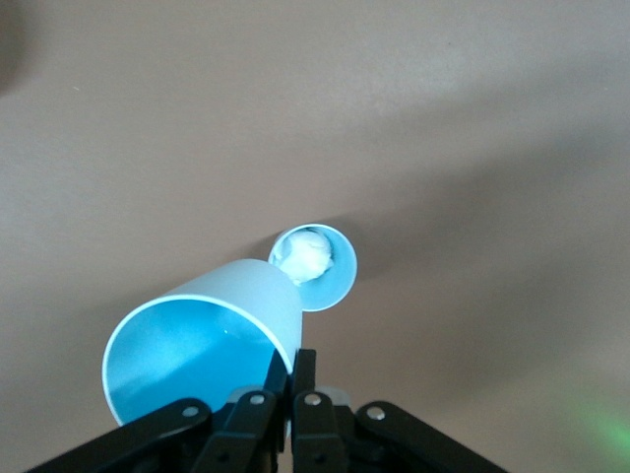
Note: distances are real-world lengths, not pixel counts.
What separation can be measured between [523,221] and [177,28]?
42.7 centimetres

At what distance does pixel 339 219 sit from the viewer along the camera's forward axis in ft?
1.343

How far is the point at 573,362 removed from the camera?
0.500m

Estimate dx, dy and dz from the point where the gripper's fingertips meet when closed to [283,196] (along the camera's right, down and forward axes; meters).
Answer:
(-0.025, -0.108, 0.231)

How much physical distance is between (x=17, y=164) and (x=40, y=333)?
163mm

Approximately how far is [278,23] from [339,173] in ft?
0.518

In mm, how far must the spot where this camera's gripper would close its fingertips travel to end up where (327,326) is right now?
264

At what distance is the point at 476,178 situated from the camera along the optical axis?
1.423 ft

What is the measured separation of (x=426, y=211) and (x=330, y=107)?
0.155 meters

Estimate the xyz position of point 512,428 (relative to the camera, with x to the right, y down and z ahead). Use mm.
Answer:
(255, 246, 496)

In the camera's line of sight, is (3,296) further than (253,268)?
Yes

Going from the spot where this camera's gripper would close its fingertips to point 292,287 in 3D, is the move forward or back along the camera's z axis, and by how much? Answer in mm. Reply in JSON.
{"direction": "forward", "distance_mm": 59}

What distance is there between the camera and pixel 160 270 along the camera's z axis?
1.256 feet

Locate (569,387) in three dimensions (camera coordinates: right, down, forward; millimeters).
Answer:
(335, 196, 504)

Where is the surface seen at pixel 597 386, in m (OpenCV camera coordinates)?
(0.378, 0.198, 0.513)

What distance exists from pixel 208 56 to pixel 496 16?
0.311 meters

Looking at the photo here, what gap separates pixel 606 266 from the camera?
1.598 ft

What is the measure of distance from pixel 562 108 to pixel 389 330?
0.329 metres

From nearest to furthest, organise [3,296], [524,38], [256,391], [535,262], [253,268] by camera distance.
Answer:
1. [256,391]
2. [253,268]
3. [3,296]
4. [524,38]
5. [535,262]

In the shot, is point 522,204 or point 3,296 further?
point 522,204

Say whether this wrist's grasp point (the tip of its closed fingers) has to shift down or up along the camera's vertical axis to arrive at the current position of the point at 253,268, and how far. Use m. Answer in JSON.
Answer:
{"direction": "up", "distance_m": 0.048}

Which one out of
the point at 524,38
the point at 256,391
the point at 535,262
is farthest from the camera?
the point at 535,262

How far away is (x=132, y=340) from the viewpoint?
0.539 ft

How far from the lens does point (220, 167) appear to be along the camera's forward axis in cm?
37.9

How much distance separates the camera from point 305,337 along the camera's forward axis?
16.61 inches

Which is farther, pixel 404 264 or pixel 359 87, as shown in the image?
pixel 404 264

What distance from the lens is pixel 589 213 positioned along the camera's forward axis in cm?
47.0
